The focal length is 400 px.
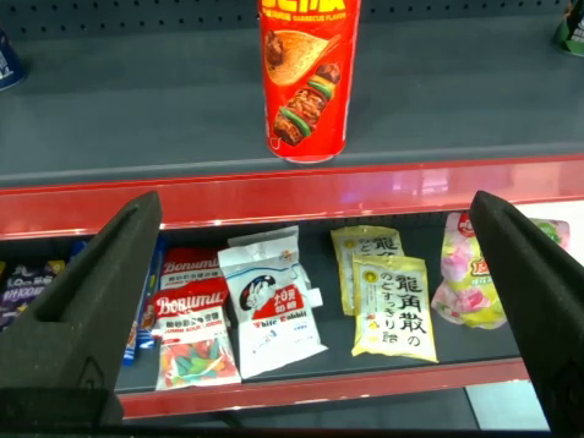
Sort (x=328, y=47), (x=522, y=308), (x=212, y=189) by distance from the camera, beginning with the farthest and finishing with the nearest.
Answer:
(x=212, y=189) > (x=328, y=47) > (x=522, y=308)

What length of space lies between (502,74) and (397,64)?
4.31 inches

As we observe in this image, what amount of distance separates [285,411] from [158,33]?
0.82 metres

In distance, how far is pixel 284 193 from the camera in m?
0.32

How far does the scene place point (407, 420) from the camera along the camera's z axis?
921mm

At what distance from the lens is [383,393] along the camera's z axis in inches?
25.87

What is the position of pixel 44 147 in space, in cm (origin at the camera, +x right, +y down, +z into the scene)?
(-21.3, -6.1, 34.2)

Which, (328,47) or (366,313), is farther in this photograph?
(366,313)

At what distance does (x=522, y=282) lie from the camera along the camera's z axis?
0.11 meters

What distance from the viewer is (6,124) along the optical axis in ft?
1.22

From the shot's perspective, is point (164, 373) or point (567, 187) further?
point (164, 373)

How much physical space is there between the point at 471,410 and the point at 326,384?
20.31 inches

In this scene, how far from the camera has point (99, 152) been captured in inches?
13.13

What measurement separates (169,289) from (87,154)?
40.5cm

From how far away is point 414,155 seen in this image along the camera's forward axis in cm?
32.8

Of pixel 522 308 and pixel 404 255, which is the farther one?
pixel 404 255

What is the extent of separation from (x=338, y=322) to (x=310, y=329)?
2.28 inches

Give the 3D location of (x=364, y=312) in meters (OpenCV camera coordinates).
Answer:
(0.118, 0.155, 0.672)

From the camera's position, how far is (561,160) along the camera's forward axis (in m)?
0.34

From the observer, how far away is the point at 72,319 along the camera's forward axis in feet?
0.28

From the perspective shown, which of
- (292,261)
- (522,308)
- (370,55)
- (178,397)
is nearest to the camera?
(522,308)

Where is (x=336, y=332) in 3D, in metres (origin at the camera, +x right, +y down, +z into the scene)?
(0.072, 0.188, 0.672)

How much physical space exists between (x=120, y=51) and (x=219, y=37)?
0.12 m
